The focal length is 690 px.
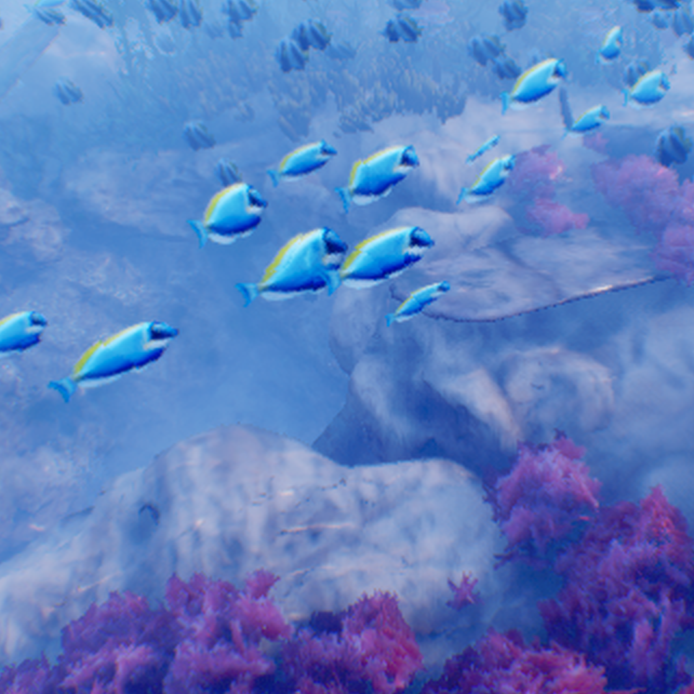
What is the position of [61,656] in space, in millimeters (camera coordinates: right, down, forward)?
(-2871, 3109, 7627)

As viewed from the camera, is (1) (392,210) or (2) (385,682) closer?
(2) (385,682)

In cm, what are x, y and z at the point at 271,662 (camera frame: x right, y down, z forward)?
(-60, 262, 615)

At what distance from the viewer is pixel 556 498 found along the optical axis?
733 centimetres

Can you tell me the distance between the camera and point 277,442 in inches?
379

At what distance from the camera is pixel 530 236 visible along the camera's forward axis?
34.1 feet

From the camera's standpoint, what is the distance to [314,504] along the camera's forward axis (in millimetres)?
8633

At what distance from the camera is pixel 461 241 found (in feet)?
36.4

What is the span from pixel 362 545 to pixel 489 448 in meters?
2.03

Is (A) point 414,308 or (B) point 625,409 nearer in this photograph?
(A) point 414,308

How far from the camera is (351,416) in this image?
10713mm

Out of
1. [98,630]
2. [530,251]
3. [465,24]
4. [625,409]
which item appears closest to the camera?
[98,630]

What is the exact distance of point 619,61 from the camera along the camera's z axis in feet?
50.7

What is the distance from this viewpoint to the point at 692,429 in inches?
293

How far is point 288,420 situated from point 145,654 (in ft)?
32.7

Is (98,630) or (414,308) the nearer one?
(414,308)

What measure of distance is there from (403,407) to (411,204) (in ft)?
14.3

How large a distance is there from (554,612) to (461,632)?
0.95 meters

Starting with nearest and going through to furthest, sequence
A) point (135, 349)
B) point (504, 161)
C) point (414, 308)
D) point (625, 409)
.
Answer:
1. point (135, 349)
2. point (414, 308)
3. point (504, 161)
4. point (625, 409)

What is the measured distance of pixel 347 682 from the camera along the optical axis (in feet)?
19.7

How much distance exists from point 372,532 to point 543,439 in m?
2.39

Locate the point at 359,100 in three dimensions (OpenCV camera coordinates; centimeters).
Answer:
(30, -505, 1370)

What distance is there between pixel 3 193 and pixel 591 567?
38.5ft
